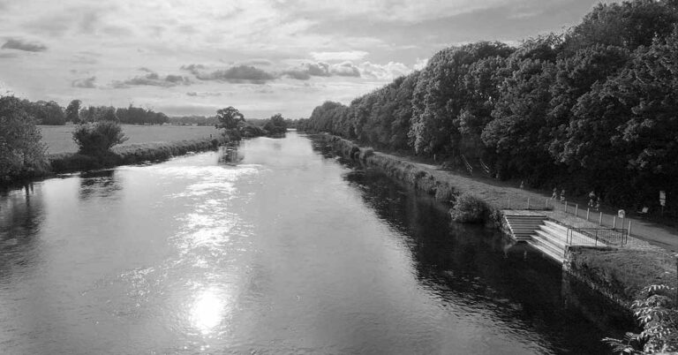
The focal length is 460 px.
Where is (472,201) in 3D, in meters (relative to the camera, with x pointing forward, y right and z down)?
(39.31, 11.50, 2.09)

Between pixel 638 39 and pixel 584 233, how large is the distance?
2245cm

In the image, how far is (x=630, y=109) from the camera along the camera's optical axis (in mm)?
33000

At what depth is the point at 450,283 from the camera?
2552 centimetres

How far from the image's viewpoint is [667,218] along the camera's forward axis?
32.2 metres

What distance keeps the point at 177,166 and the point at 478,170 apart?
46727 millimetres

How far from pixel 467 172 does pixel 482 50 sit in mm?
16753

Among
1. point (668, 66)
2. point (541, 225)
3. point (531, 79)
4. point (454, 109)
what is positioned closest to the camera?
point (668, 66)

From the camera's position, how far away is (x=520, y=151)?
4544 cm

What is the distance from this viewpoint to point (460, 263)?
2900cm

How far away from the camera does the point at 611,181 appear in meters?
36.5

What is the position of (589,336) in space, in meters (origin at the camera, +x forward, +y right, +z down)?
(19.73, 10.81, 6.84)

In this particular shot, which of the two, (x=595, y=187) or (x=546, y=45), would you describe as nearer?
(x=595, y=187)

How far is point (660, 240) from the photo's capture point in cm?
2698

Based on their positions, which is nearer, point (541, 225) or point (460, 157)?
point (541, 225)

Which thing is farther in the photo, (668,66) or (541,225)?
(541,225)

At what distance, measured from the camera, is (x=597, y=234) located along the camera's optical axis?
2786cm

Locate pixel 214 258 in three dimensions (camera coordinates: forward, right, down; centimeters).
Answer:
(2839, -776, 502)

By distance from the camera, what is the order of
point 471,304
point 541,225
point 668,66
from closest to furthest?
1. point 471,304
2. point 668,66
3. point 541,225

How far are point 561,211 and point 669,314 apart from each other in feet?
96.6

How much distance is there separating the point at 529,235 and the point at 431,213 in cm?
1076

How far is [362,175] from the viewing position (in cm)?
6725

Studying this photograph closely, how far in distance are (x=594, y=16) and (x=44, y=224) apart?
53430 mm
